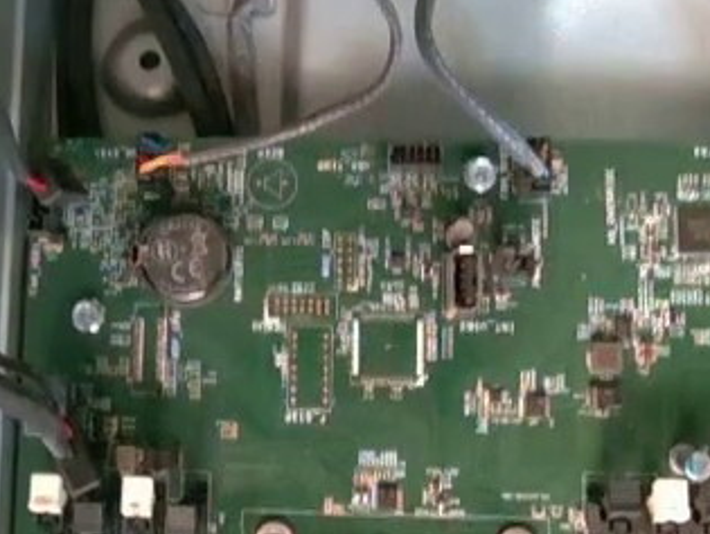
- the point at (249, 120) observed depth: 9 inches
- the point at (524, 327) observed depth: 9 inches
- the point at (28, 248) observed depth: 8 inches
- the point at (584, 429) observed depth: 8 inches
